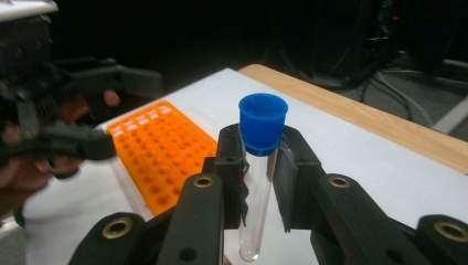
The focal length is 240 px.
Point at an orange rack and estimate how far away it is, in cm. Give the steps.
Location: (165, 146)
Endpoints: (128, 173), (202, 131)
Apparent size = sqrt((202 - 128)^2 + (173 - 131)^2) = 85 px
Physical size: about 12.1 cm
Depth = focal length * physical size / apparent size = 240 * 12.1 / 85 = 34.2 cm
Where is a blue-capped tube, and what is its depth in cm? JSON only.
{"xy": [262, 107], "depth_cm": 7.3}
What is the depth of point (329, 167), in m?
0.35
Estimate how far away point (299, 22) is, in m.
1.49
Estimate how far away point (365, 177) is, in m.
0.33
